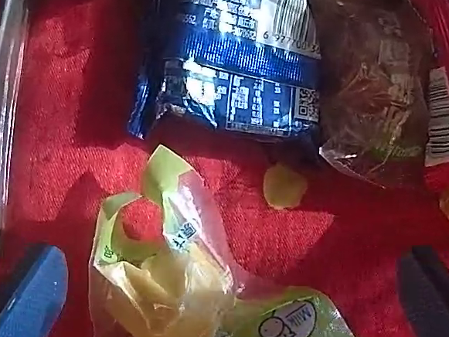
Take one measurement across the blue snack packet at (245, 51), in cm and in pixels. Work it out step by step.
Real span: about 5.8 cm
Opposite edges: (144, 50), (318, 52)
Span in the image = sqrt((318 - 144)^2 + (52 - 50)^2) = 174 px
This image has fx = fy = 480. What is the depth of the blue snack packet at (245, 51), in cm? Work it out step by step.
Distance from the camera = focal length * real span / span in the image = 480 * 5.8 / 174 = 16.0 cm
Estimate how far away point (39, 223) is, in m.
0.130
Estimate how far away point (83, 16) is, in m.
0.154
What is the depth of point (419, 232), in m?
0.158
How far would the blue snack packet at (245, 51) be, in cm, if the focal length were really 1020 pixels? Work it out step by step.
Distance from the camera = focal length * real span / span in the image = 1020 * 5.8 / 174 = 34.0 cm
